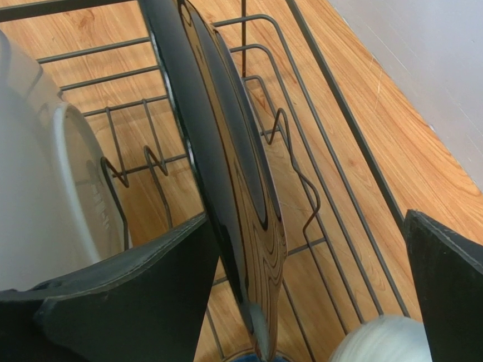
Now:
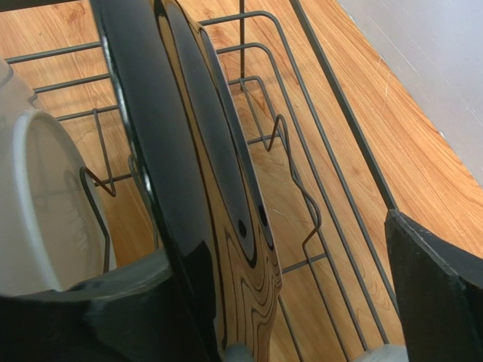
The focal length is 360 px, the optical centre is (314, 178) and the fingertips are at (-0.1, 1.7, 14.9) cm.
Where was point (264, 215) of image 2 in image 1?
[275, 200]
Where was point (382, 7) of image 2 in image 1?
[372, 9]
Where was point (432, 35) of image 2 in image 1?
[419, 35]
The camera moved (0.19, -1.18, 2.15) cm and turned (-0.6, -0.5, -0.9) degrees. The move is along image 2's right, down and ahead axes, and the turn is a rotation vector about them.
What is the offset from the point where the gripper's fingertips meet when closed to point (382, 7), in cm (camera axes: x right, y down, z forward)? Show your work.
In image 1: (372, 9)
Lens distortion: small
Without the rotation = (372, 9) rotated by (0.6, 0.5, 0.9) degrees = (378, 5)
Disparity in x = 378 - 382 = -4 px, too small to triangulate
Depth by eye: about 33.7 cm
Right of the camera: about 6.4 cm
Down from the camera: about -16.2 cm
Offset = (right, down, depth) - fingertips = (6.4, -16.2, 33.7) - (-0.1, 1.7, 14.9) = (6.5, -17.9, 18.8) cm
Between the fingers? no
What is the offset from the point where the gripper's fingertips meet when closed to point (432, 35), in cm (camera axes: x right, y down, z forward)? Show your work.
In image 1: (419, 35)
Lens distortion: small
Without the rotation = (419, 35) rotated by (0.6, 0.5, 0.9) degrees = (425, 32)
Disparity in x = 425 - 432 = -7 px, too small to triangulate
Depth by eye: about 30.2 cm
Right of the camera = (x - centre x) * depth / focal length = (432 - 314) * 30.2 / 360 = 9.9 cm
Down from the camera = (y - centre y) * depth / focal length = (35 - 178) * 30.2 / 360 = -12.0 cm
Offset = (right, down, depth) - fingertips = (9.9, -12.0, 30.2) - (-0.1, 1.7, 14.9) = (10.0, -13.7, 15.3) cm
Between the fingers? no
